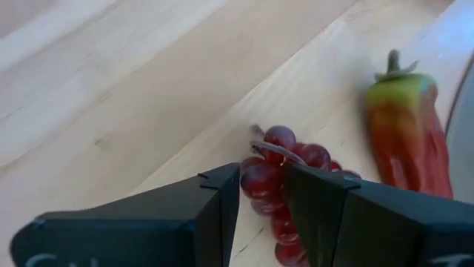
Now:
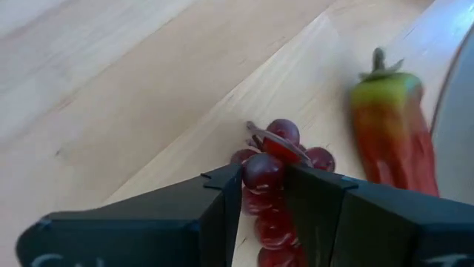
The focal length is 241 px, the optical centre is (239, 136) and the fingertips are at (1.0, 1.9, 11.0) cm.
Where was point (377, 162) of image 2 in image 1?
[390, 160]
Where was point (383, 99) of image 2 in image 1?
[397, 99]
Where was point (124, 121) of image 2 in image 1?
[152, 117]
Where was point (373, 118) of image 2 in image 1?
[387, 118]
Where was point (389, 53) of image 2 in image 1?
[404, 55]
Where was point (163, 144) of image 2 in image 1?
[183, 142]
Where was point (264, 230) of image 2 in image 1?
[279, 226]
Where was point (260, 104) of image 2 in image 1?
[276, 106]
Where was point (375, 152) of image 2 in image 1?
[388, 150]
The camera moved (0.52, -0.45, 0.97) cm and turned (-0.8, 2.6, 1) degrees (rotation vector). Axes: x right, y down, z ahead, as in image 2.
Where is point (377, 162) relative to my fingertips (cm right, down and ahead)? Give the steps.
In image 1: (390, 160)
Lens distortion: small
With the camera's turn undone = (390, 160) rotated by (0.8, -2.6, -1) degrees = (375, 154)
Parallax in y = 154 - 162 = -8 px, too small to triangulate
Depth by eye ≈ 15.9 cm
Right of the camera = (x - centre x) · depth / focal length = (377 - 239) · 15.9 / 241 = 9.1 cm
Down from the camera = (y - centre y) · depth / focal length = (162 - 136) · 15.9 / 241 = 1.7 cm
From the fingertips = (right, down, depth) - fingertips = (9.1, 1.7, 15.9) - (1.0, 1.9, 11.0) = (8.1, -0.2, 4.9) cm
If I closed now, would that point be between the fingertips? no
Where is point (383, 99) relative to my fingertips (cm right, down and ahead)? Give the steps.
In image 1: (397, 99)
Lens distortion: small
With the camera's turn undone = (397, 99) rotated by (0.8, -2.6, -1) degrees = (381, 94)
Parallax in y = 94 - 99 = -5 px, too small to triangulate
Depth by eye ≈ 14.1 cm
Right of the camera = (x - centre x) · depth / focal length = (383 - 239) · 14.1 / 241 = 8.4 cm
Down from the camera = (y - centre y) · depth / focal length = (99 - 136) · 14.1 / 241 = -2.2 cm
From the fingertips = (right, down, depth) - fingertips = (8.4, -2.2, 14.1) - (1.0, 1.9, 11.0) = (7.4, -4.1, 3.1) cm
If I closed now, would that point be between the fingertips? no
